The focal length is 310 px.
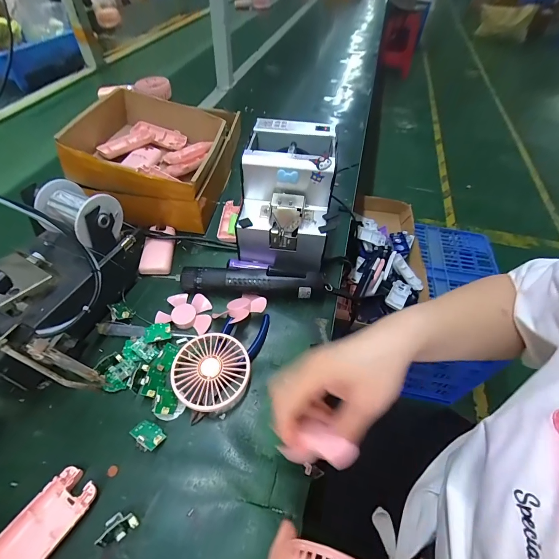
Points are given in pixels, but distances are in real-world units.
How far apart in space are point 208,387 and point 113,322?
0.510 feet

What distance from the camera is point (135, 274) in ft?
1.432

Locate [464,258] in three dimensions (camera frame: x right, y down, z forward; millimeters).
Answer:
(594, -67, 980)

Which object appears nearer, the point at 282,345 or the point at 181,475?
the point at 181,475

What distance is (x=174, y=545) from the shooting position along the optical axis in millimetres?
269

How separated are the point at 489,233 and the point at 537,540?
175.7 centimetres

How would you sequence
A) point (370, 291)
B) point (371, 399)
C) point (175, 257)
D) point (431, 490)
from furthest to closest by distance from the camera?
point (370, 291), point (175, 257), point (431, 490), point (371, 399)

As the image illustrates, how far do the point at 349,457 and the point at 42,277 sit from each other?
354mm

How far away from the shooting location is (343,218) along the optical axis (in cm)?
55.8

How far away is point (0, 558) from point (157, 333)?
22.0cm

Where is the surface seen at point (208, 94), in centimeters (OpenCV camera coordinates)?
(-20.6, -53.4, 87.9)

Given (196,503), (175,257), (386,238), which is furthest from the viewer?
(386,238)

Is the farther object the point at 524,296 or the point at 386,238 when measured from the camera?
the point at 386,238

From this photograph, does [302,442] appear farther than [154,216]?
No

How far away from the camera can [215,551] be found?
0.876 ft

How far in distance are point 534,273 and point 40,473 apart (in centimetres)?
54.0

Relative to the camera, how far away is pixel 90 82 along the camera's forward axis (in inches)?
36.19

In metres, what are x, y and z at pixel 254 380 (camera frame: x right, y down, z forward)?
(-0.030, 0.121, 0.362)

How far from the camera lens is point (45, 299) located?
0.330 meters

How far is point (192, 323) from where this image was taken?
400mm

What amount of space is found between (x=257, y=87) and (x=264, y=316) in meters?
0.789

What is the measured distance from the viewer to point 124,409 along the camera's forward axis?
1.100ft

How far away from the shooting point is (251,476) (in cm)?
30.3
